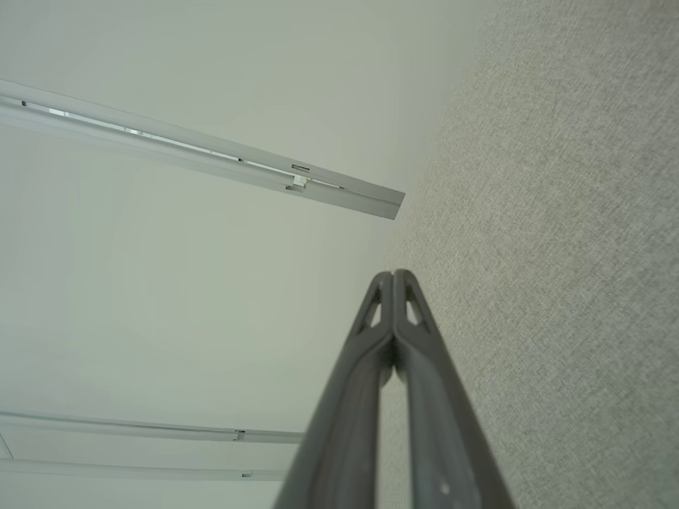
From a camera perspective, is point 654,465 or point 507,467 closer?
point 654,465

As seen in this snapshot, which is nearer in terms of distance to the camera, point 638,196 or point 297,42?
point 638,196

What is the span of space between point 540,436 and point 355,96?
611mm

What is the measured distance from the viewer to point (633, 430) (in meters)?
0.11

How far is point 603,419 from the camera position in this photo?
0.413ft

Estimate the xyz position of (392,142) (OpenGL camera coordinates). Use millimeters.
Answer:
(107, 224, -689)

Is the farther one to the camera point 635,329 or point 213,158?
point 213,158

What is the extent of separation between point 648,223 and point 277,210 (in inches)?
26.61

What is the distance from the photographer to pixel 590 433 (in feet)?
0.43

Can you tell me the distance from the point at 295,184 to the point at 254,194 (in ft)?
0.27

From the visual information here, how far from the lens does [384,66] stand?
60.2 centimetres

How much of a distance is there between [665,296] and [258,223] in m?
0.71

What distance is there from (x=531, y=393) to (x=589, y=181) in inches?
4.19

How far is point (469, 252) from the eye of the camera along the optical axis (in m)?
0.23

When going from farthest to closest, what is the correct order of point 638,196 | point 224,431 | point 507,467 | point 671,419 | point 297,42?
point 224,431 → point 297,42 → point 507,467 → point 638,196 → point 671,419

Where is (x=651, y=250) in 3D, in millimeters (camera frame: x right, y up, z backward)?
(119, 1, -119)

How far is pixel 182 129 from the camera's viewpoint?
63.7 cm

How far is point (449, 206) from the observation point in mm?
280

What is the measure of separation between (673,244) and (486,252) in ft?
0.36

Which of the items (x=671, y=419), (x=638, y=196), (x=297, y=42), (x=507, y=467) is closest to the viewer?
(x=671, y=419)

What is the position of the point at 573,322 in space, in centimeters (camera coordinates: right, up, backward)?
(10.5, -3.1, -14.6)

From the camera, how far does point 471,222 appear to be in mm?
242

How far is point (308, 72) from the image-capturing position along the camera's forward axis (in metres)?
0.61
